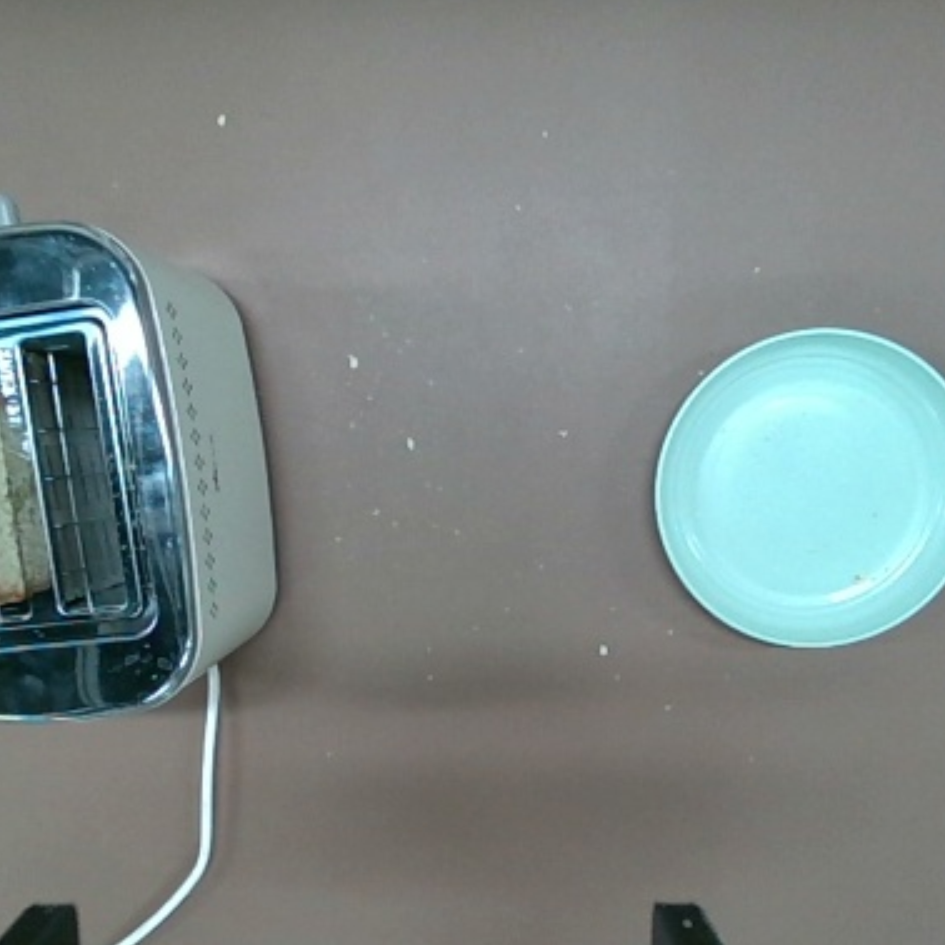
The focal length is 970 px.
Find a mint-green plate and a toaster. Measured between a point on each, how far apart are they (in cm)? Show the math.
Mint-green plate: at (818, 473), depth ≈ 61.1 cm
Toaster: at (113, 361), depth ≈ 46.8 cm
Gap across the image ≈ 40.1 cm
Depth gap = 61.1 - 46.8 = 14.3 cm
Total distance = sqrt(gap across the image^2 + depth gap^2) = sqrt(40.1^2 + 14.3^2) = 42.6 cm
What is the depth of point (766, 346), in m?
0.59
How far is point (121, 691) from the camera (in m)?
0.49
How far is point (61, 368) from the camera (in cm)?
48.7
